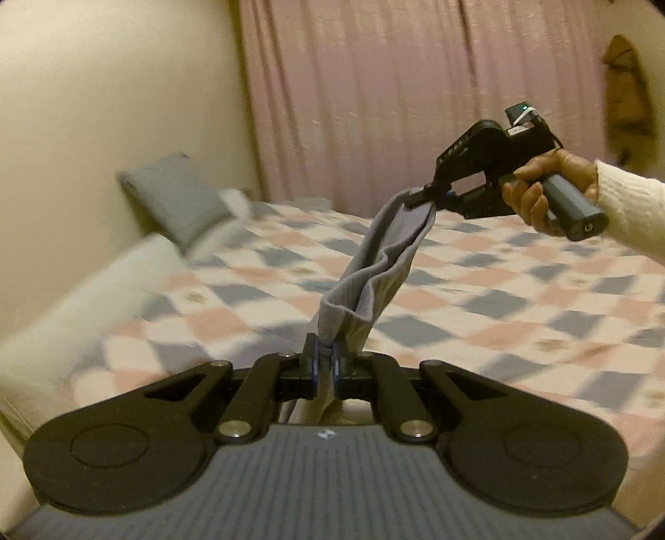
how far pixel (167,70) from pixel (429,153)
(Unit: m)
approximately 1.615 m

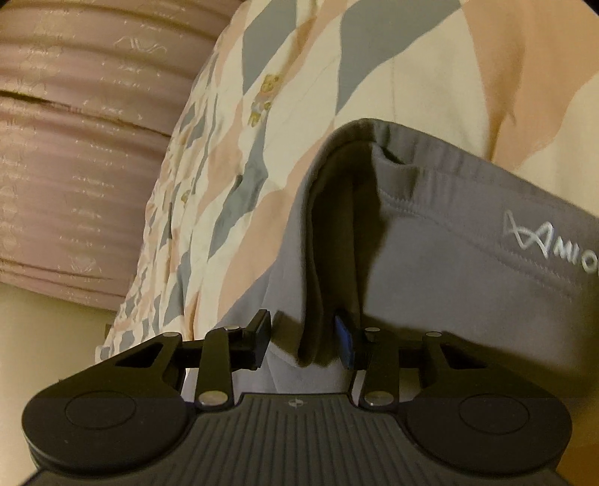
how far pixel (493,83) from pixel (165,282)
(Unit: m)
approximately 0.687 m

